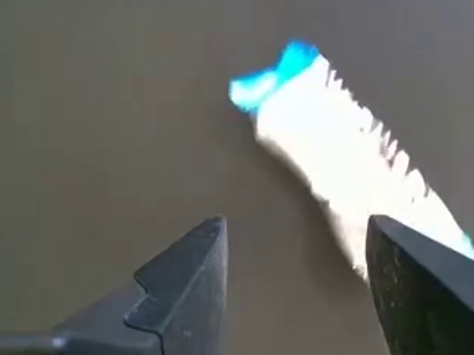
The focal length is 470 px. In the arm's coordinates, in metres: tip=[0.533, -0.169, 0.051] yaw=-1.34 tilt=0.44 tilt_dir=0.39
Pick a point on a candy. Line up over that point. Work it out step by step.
Candy: at (345, 154)
Spot straight below the gripper: (302, 220)
Gap right in the picture ≈ 0.013 m
Gap up in the picture ≈ 0.021 m
Picture right, in the arm's axes = (cos(yaw), sin(yaw)) = (cos(-1.34), sin(-1.34)) = (0.229, -0.973)
Picture up, in the arm's axes = (-sin(yaw), cos(yaw)) = (0.973, 0.229)
Move = gap right × picture right + gap up × picture up = 0.013 × (0.229, -0.973) + 0.021 × (0.973, 0.229) = (0.023, -0.008) m
Target = tip + move = (0.533, -0.169) + (0.023, -0.008) = (0.556, -0.177) m
Distance to move = √(0.023² + (-0.008)²) = 0.024 m
Lined up before the move (within 0.02 m)? 0.024 ≥ 0.02, so no
